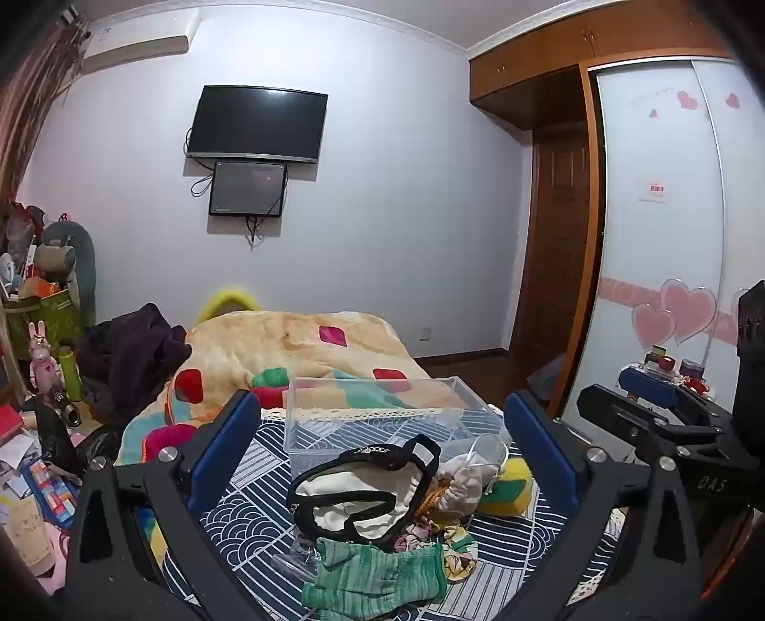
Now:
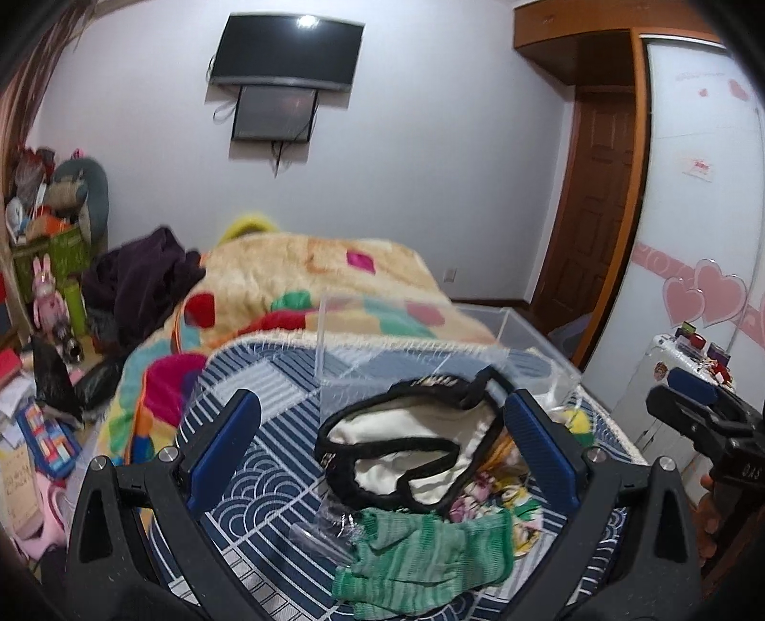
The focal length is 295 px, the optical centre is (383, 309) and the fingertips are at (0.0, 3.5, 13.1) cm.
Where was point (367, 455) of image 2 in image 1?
[322, 504]
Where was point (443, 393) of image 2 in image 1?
[378, 458]
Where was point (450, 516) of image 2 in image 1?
[395, 549]
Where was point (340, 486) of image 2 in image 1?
[305, 526]
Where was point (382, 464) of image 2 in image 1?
[334, 510]
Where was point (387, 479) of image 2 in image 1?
[338, 521]
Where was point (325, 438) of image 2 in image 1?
[293, 493]
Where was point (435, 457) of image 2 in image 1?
[374, 504]
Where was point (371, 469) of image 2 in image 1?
[326, 514]
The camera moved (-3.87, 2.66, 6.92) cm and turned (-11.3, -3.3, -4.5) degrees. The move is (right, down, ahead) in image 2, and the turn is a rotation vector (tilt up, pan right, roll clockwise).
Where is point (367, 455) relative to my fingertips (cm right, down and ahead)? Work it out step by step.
In image 1: (322, 504)
Lens distortion: too large to triangulate
Estimated depth ≈ 15.8 cm
Right of the camera ≈ -1.0 cm
Down from the camera ≈ 8.6 cm
Offset = (right, down, depth) − fingertips = (-1.0, 8.6, 15.8) − (0.0, 3.5, 13.1) = (-1.0, 5.1, 2.7) cm
Between the fingers? no
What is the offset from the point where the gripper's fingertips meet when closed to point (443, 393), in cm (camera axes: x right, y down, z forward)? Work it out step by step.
In image 1: (378, 458)
Lens distortion: too large to triangulate
Estimated depth ≈ 18.1 cm
Right of the camera ≈ 3.9 cm
Down from the camera ≈ 5.4 cm
Offset = (right, down, depth) − fingertips = (3.9, 5.4, 18.1) − (0.0, 3.5, 13.1) = (3.9, 1.9, 5.0) cm
Between the fingers? no
